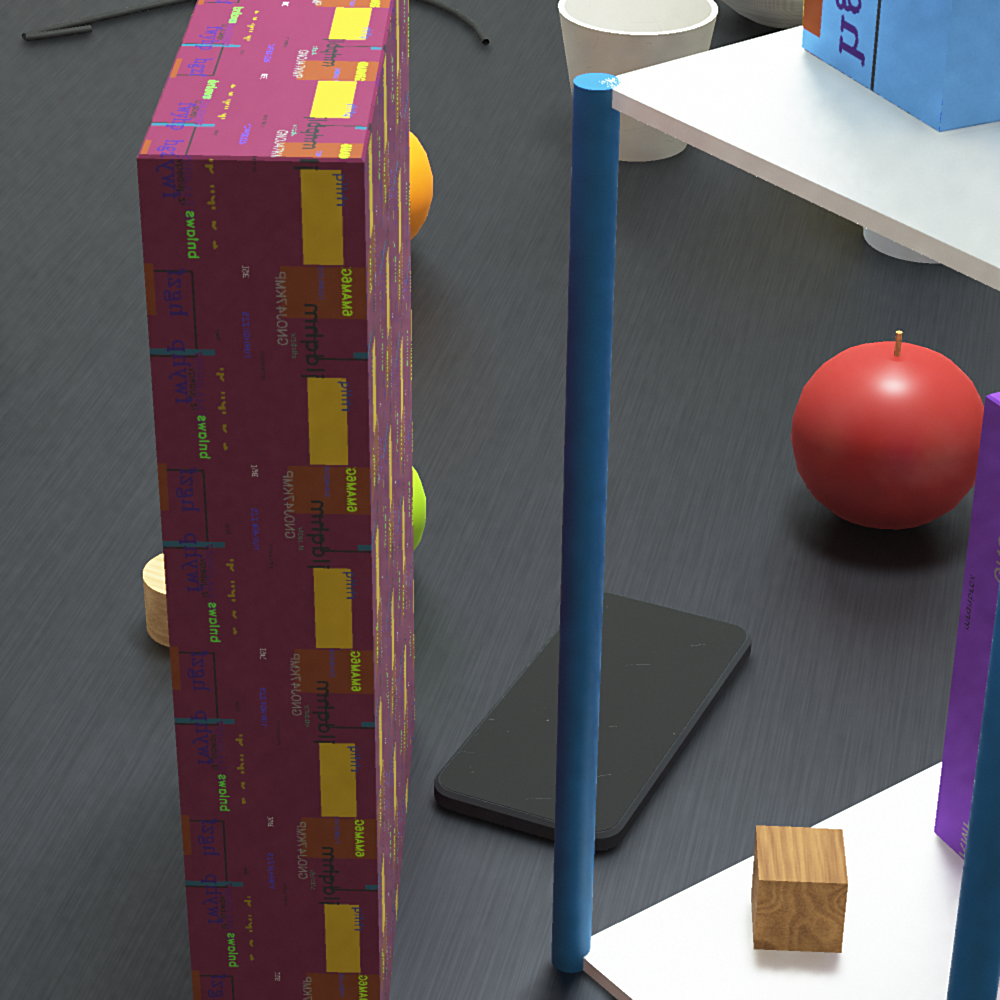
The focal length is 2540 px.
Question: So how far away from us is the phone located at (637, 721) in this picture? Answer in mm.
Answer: 902 millimetres or so.

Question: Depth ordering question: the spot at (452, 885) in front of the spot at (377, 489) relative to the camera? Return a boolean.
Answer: false

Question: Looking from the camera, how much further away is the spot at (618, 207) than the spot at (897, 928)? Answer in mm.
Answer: Estimated 505 millimetres.

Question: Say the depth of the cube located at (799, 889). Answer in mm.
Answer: Roughly 787 millimetres from the viewpoint.

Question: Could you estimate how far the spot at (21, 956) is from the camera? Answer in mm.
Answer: Close to 802 millimetres.

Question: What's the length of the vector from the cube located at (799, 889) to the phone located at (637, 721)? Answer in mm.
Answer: Just about 130 millimetres.

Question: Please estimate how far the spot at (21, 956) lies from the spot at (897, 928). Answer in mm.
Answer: Best guess: 278 millimetres.

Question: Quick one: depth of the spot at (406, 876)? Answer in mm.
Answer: Estimated at 839 millimetres.

